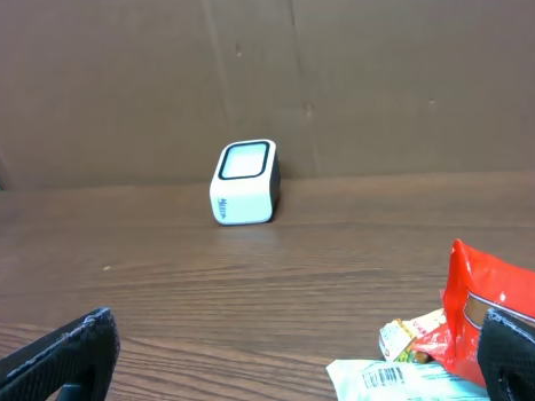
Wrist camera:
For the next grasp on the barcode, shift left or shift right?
right

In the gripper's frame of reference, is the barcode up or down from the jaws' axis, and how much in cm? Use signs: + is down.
11.5

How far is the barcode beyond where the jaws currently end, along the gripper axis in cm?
7.9

